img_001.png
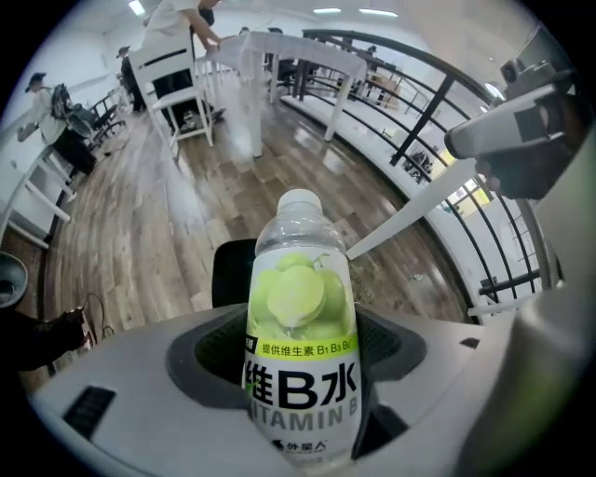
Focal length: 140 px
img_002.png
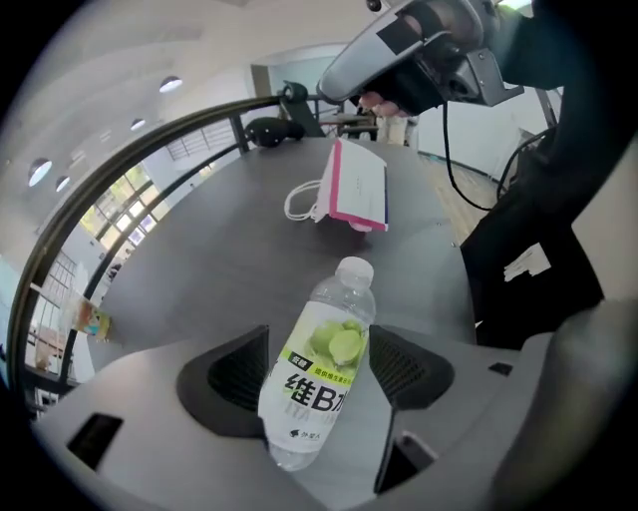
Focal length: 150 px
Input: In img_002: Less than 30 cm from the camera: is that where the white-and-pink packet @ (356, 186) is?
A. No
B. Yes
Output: B.
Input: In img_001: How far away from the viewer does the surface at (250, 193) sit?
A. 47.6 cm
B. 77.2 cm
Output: B.
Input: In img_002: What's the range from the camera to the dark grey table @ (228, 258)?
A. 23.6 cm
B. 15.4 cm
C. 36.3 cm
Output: A.
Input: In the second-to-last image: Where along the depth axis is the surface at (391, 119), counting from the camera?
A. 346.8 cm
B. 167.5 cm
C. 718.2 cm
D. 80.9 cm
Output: D.
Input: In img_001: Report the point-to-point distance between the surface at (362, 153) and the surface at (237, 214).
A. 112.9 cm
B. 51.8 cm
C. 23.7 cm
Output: A.
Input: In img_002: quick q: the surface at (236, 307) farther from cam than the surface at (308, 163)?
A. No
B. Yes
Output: A.
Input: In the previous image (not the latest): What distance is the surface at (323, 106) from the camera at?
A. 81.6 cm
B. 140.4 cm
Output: B.
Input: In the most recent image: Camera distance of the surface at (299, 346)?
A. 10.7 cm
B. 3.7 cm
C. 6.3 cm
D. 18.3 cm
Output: A.
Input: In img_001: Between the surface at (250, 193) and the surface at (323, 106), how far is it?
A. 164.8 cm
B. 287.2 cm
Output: A.
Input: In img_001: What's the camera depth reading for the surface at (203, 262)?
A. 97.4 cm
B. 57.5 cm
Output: B.
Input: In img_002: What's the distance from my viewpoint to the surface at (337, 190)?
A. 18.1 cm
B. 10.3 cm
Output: A.
